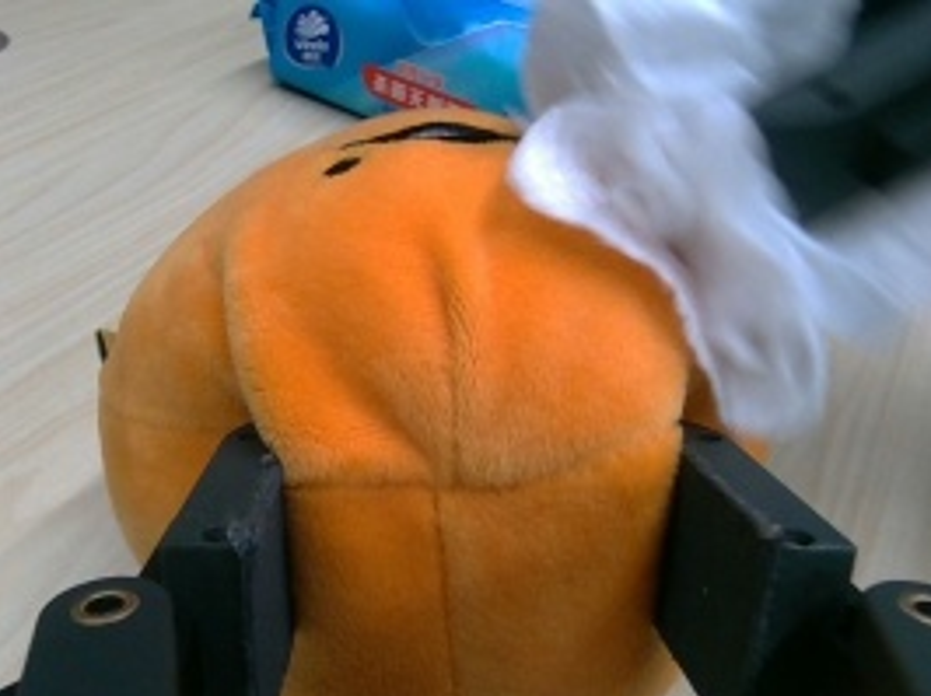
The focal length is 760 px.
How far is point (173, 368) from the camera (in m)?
0.097
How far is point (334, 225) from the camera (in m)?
0.087
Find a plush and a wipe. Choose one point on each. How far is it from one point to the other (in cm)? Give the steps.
Plush: at (372, 313), depth ≈ 8.3 cm
Wipe: at (652, 75), depth ≈ 9.1 cm
Offset in the image plane ≈ 4.5 cm
Depth offset = 9.1 - 8.3 = 0.8 cm
Straight-line distance = √(offset in the image plane² + depth offset²) = √(4.5² + 0.8²) = 4.6 cm
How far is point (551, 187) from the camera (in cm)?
8.2
